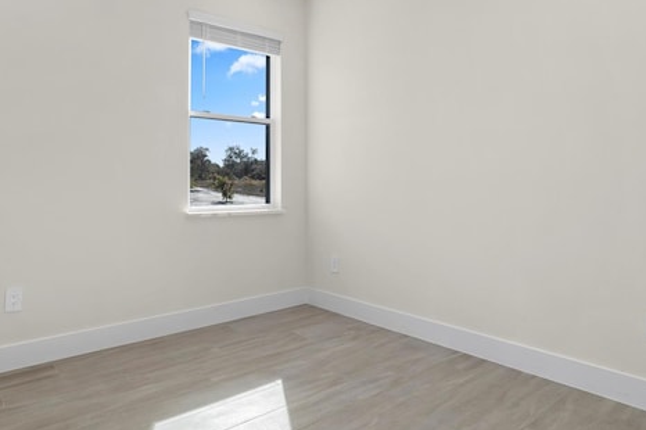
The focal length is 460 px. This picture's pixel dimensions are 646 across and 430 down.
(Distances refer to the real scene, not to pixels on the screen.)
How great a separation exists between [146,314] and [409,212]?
1.89m

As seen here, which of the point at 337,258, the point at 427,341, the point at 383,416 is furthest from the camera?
the point at 337,258

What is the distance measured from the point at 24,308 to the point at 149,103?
144 centimetres

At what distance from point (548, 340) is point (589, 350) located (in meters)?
0.19

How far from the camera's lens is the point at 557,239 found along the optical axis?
2535 millimetres

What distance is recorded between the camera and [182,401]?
7.03 feet

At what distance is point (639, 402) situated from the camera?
2286 millimetres

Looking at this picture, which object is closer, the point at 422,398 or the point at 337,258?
the point at 422,398

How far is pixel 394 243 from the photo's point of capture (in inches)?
131

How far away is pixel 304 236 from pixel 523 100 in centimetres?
200

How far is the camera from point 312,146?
3.88 metres

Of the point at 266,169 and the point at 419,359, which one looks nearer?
the point at 419,359

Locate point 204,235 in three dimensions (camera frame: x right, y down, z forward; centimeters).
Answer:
(-86, 14, 326)

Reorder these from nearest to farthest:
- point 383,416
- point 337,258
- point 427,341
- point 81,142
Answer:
point 383,416
point 81,142
point 427,341
point 337,258

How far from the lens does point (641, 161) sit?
2256 millimetres

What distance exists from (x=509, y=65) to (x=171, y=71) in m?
2.10

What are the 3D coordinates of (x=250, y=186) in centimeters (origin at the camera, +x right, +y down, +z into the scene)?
(-60, -23, 367)

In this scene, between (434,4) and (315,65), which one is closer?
(434,4)

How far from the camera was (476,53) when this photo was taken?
9.23 ft

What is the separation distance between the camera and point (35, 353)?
2481mm

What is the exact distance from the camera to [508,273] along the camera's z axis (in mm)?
2737

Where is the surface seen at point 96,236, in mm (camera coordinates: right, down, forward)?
(-1395, 132, 2709)

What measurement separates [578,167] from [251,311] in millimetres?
2353
